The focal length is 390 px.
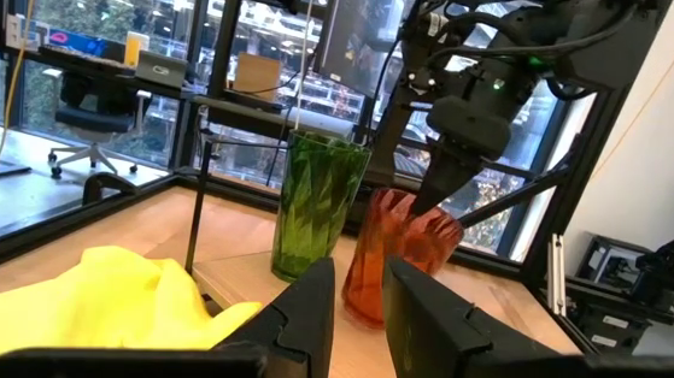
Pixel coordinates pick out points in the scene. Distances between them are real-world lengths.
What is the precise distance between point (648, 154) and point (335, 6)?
5.970 feet

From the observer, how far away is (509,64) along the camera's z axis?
13.90 inches

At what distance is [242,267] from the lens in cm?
42.3

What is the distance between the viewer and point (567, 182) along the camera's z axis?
0.66 m

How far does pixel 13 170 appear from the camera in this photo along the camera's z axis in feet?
6.00

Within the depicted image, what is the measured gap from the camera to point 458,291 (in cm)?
60.7

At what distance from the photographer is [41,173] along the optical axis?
1898 millimetres

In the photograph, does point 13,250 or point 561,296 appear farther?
point 561,296

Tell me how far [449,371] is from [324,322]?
2.4cm

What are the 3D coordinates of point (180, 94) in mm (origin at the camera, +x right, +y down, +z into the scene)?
(-650, -391, 1599)

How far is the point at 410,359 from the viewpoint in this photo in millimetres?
78

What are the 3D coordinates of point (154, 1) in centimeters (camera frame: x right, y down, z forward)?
(-117.7, -120.8, 249.5)

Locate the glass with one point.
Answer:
(373, 263)

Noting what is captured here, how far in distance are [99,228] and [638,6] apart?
0.59 m

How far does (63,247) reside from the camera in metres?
0.42

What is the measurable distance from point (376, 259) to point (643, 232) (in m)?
2.27

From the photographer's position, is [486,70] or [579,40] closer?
[579,40]

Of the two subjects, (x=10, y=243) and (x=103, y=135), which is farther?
(x=103, y=135)
